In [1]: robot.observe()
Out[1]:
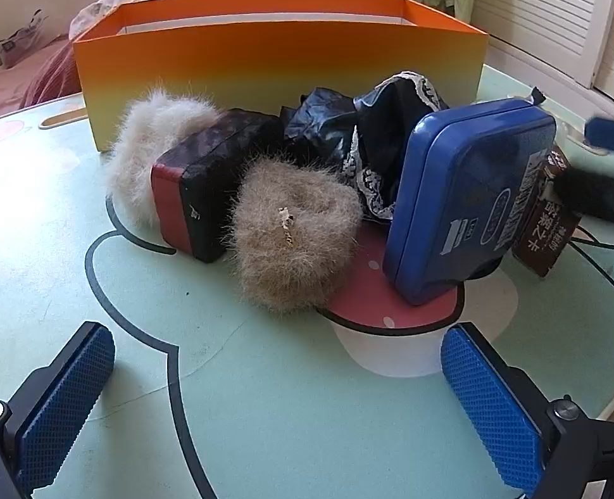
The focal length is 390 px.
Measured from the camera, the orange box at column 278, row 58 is 7.3 inches away.
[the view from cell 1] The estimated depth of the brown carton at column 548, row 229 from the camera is 5.3 inches.
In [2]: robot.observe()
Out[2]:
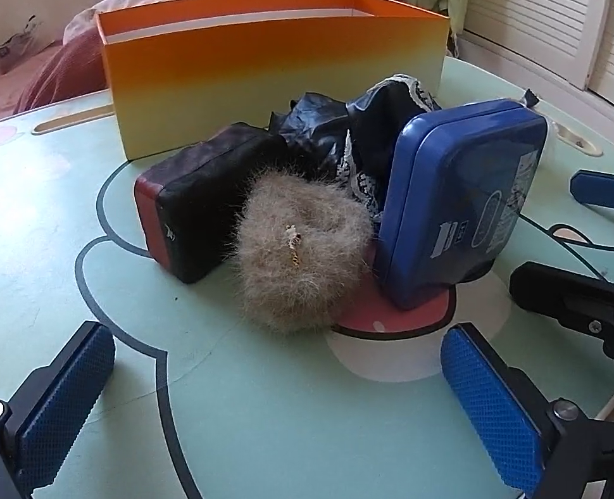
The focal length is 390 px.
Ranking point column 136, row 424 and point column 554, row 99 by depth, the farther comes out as point column 554, row 99.
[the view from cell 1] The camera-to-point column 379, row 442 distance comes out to 3.9 inches.
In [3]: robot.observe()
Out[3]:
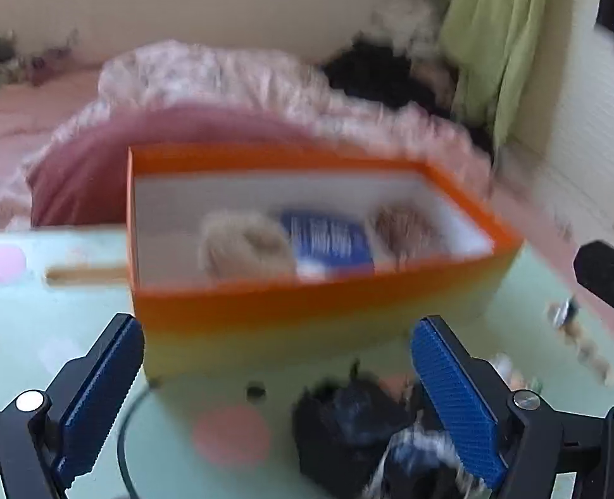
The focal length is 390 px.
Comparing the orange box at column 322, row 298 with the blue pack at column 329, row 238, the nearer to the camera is the orange box.
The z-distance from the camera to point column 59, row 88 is 36.7 inches.
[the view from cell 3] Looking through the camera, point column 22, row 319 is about 7.2 inches away.
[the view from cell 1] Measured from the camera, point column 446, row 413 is 4.2 inches away.
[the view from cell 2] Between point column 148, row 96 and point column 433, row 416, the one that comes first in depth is point column 433, row 416.
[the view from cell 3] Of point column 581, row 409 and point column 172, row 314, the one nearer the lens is point column 172, row 314.
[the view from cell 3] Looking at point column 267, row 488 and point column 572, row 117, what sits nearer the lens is point column 267, row 488.
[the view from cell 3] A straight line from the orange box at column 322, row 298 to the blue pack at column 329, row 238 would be 3.8 inches long.
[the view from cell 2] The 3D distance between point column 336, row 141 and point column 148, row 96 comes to 4.1 inches.
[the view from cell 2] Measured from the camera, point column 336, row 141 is 5.7 inches away.
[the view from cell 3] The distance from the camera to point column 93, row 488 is 5.0 inches.
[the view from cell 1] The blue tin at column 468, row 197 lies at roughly 4.1 inches from the camera.
